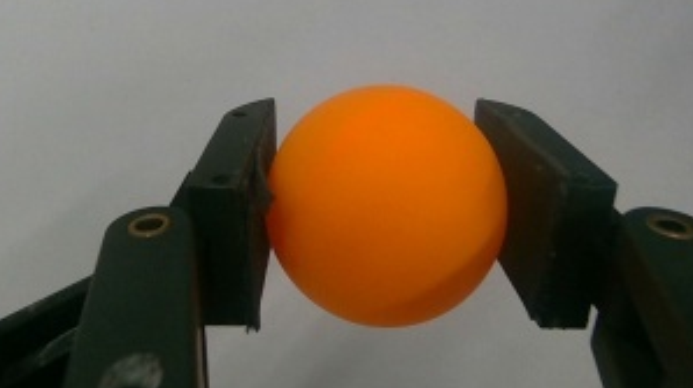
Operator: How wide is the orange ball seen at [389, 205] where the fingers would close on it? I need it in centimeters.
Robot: About 4.0 centimeters, judging by the image.
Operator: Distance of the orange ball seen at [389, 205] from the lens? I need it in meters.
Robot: The depth is 0.081 meters.
